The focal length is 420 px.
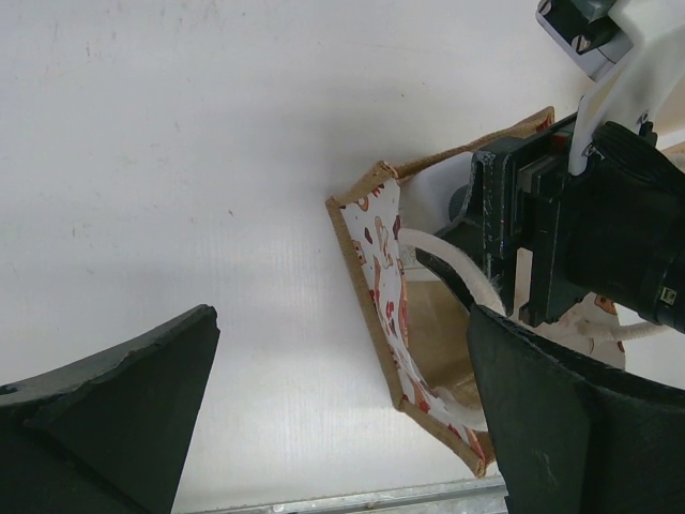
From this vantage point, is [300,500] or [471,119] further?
[471,119]

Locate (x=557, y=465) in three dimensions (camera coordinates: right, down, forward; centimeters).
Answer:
(4.4, 4.2, 8.5)

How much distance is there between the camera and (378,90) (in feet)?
1.374

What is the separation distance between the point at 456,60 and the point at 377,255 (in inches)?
9.46

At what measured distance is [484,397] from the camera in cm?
12.9

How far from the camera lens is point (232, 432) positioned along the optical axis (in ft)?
1.258

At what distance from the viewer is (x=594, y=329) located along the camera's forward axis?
0.300 metres

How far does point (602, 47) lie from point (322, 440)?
1.221 ft

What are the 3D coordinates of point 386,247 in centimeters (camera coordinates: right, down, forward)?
(3.1, -0.9, 29.9)

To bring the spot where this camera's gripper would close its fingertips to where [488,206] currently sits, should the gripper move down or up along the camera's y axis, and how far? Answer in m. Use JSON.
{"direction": "up", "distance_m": 0.043}

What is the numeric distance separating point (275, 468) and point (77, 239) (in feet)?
0.893

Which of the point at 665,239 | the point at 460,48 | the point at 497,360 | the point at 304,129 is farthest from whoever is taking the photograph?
the point at 460,48

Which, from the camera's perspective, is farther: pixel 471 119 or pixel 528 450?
pixel 471 119

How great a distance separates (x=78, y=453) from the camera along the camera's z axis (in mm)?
72

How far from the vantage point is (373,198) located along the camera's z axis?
324 millimetres

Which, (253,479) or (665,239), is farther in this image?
(253,479)

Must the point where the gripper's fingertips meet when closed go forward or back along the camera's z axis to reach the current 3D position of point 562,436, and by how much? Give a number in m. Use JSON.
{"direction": "back", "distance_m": 0.067}

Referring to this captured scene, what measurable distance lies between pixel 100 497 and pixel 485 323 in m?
0.106

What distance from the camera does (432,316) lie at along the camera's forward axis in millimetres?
425

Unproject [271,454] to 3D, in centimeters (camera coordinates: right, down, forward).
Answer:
(-6.7, 18.1, 39.1)

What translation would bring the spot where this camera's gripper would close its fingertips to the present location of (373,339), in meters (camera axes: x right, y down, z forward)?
(0.029, 0.059, 0.261)

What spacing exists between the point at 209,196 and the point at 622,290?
1.069ft

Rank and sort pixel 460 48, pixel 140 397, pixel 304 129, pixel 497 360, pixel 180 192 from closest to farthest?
pixel 140 397 < pixel 497 360 < pixel 180 192 < pixel 304 129 < pixel 460 48

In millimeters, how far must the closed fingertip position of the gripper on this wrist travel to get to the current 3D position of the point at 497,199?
86

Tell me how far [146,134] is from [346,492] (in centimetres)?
38.4

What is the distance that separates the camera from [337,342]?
0.406m

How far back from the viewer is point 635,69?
147mm
